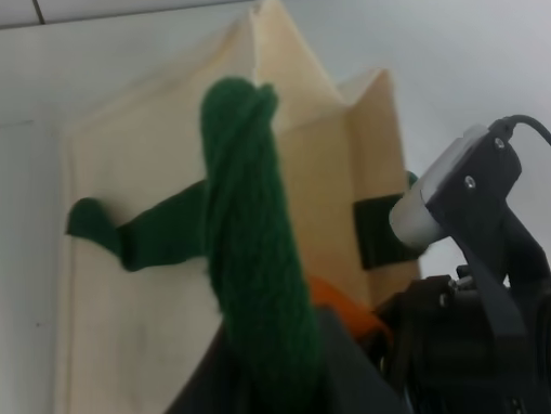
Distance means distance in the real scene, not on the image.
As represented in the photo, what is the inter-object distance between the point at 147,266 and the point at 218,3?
0.738 feet

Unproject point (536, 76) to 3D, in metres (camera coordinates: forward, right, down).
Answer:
(0.555, 0.218, -0.109)

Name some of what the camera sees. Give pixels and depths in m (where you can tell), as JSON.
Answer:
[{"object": "bag", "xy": [125, 287], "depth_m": 0.459}, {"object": "handle", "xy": [250, 255]}]

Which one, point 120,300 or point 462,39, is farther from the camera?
point 462,39

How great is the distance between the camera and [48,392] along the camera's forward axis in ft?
1.502

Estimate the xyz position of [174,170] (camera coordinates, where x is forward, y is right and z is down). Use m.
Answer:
(0.453, -0.070, -0.025)

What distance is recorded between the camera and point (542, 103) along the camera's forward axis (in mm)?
552

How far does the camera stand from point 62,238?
47.7 centimetres

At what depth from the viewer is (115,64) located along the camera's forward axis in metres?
0.507

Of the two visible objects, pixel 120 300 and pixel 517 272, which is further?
pixel 120 300

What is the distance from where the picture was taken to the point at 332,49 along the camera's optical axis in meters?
0.534

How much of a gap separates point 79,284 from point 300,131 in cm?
19.1

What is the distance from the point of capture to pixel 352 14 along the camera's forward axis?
0.543 m

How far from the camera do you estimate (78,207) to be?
0.464 metres

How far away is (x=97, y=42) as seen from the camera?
50.8cm

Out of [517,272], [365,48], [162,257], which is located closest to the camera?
[517,272]

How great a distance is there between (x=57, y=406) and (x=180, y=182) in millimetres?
176
